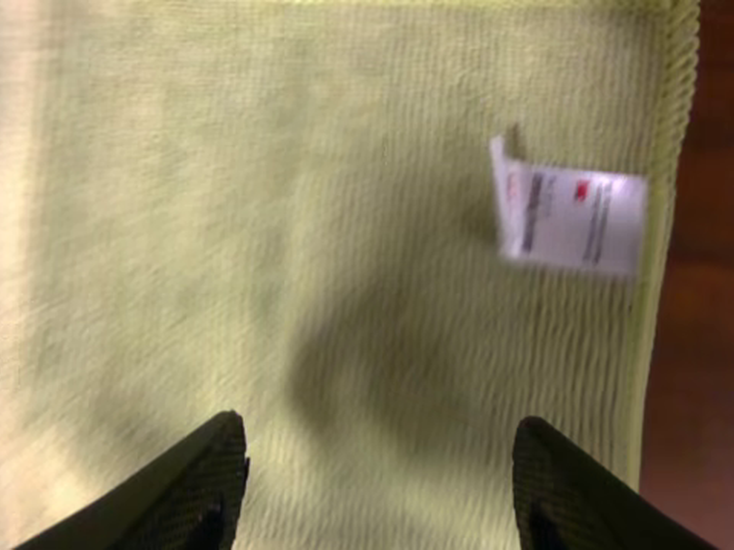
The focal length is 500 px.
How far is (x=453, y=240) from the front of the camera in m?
0.11

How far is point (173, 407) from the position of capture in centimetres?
12.4

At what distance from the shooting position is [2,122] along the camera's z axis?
0.424 feet

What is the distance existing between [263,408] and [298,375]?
0.01 m

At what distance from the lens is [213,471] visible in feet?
0.28

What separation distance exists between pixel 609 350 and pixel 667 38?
0.07 meters

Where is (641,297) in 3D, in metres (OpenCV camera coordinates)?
(0.061, 0.005, 0.109)

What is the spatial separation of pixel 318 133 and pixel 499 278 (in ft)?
0.18

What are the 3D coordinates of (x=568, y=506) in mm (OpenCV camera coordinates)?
(30, 34, 72)

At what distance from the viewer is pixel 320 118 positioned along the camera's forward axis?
118mm

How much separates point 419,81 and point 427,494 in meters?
0.10

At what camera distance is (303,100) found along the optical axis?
0.12m

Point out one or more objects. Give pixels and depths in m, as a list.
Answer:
- white label (565, 222): 0.111 m
- cloth (276, 199): 0.120 m

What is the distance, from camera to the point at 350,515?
4.66 inches

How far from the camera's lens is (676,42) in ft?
0.35
